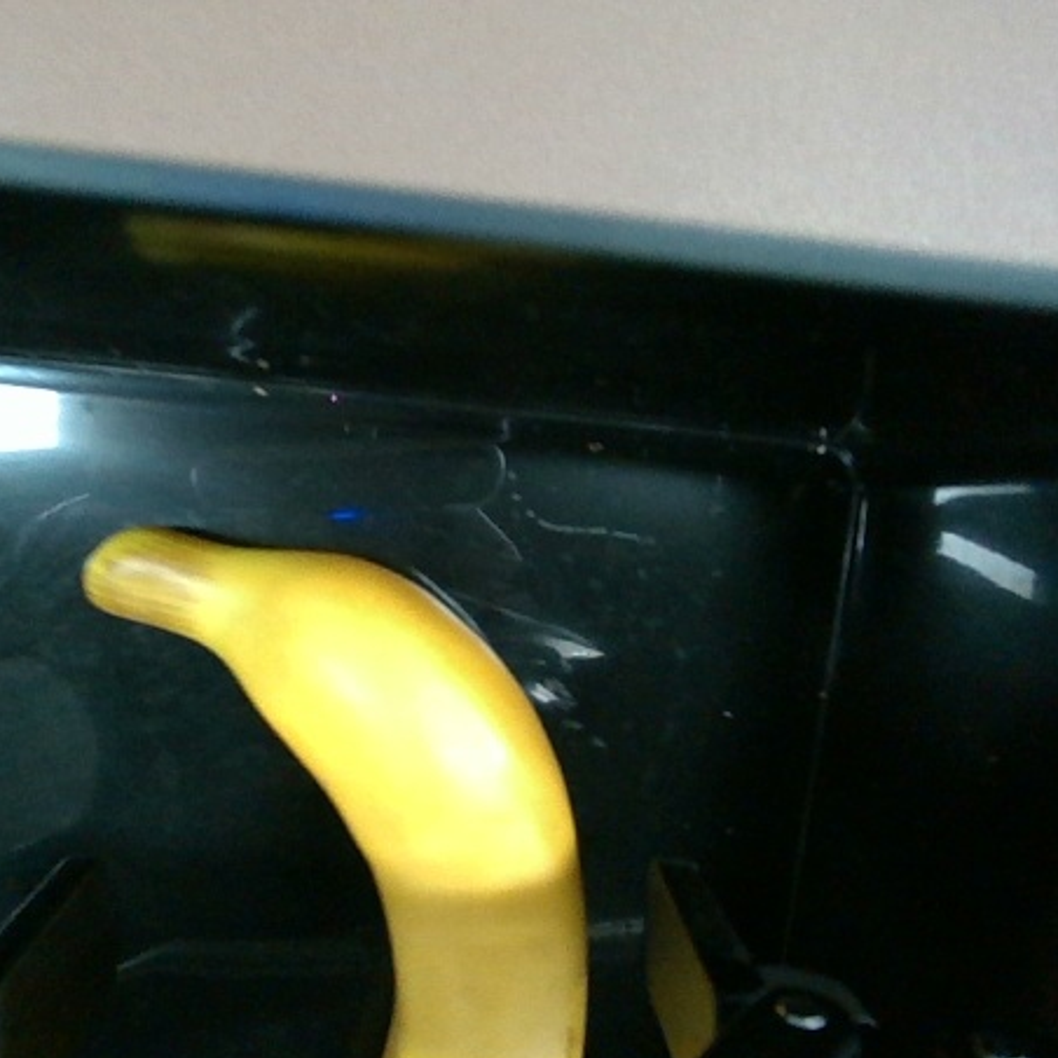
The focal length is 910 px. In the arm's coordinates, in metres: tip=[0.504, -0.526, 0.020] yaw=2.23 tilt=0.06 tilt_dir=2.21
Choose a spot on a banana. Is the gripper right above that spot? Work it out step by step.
Banana: at (408, 719)
Spot straight below the gripper: (381, 914)
Error right in the image ≈ 0.006 m
Error up in the image ≈ 0.040 m
Image right, in the arm's axes = (cos(yaw), sin(yaw)) = (cos(2.23), sin(2.23)) = (-0.612, 0.790)
Image up, in the arm's axes = (-sin(yaw), cos(yaw)) = (-0.790, -0.612)
Move = error right × image right + error up × image up = 0.006 × (-0.612, 0.790) + 0.040 × (-0.790, -0.612) = (-0.035, -0.020) m
Target = tip + move = (0.504, -0.526) + (-0.035, -0.020) = (0.469, -0.546) m
Distance to move = √((-0.035)² + (-0.020)²) = 0.040 m
Lined up (within 0.02 m)? 0.040 ≥ 0.02, so no
